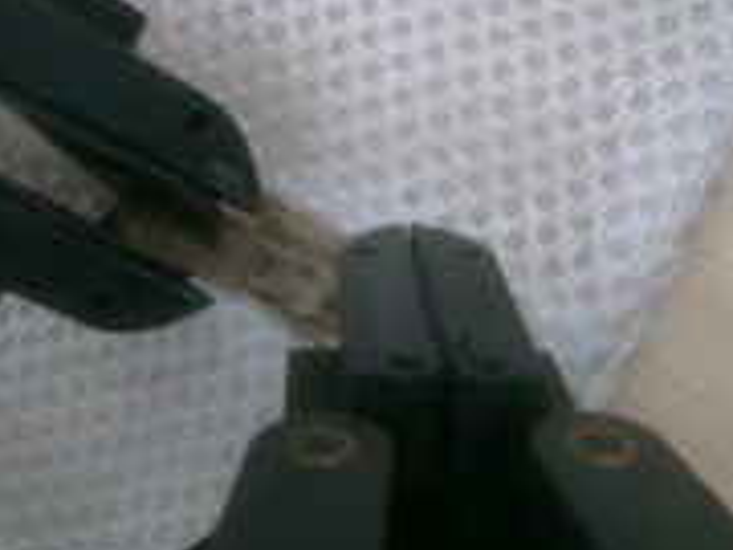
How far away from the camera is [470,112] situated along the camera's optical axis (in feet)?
0.368

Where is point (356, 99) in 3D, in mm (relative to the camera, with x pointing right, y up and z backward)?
(-1, 23, -115)

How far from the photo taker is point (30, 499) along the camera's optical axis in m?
0.105

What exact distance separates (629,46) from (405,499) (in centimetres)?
6.7

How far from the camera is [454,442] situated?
6.8 centimetres

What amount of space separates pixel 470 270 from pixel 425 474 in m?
0.023

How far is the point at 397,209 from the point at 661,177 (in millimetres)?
32

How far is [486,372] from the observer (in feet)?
0.223

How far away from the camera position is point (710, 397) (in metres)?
0.108

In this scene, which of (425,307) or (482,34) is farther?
(482,34)

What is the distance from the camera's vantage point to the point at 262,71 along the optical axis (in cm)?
11.7

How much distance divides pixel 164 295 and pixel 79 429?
0.024 metres

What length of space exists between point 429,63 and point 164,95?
0.039 metres

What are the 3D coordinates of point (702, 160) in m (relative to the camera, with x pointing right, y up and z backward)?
(0.040, 0.014, -0.106)

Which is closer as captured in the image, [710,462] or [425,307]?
[425,307]

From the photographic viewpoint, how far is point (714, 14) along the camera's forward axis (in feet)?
0.352

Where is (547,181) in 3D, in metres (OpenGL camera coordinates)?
(0.022, 0.012, -0.109)

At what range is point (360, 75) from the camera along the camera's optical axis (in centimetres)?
11.5

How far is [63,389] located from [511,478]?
6.5 cm

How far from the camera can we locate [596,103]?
10.9cm
